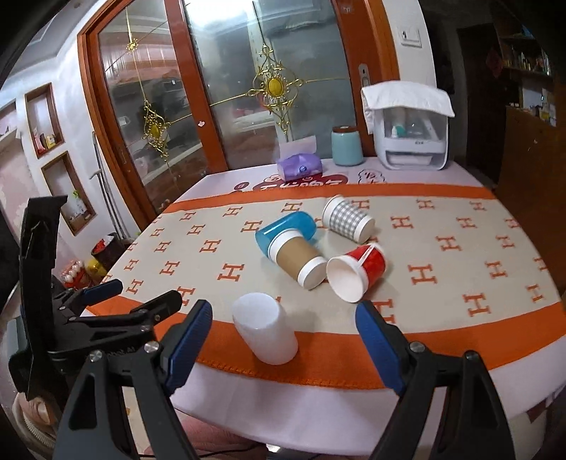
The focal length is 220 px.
### hey which is further back, the red cup at x=352, y=272 or the white plastic cup at x=260, y=320
The red cup

### Width of the brown paper cup at x=301, y=261 please.
Around 0.057 m

### how far apart the brown paper cup at x=301, y=261 and the white plastic cup at x=260, y=320
Around 0.129 m

### What does the brown paper cup at x=301, y=261 measure lengthwise?
Around 0.101 m

### Need depth of the brown paper cup at x=301, y=261 from the camera.
Around 0.318 m

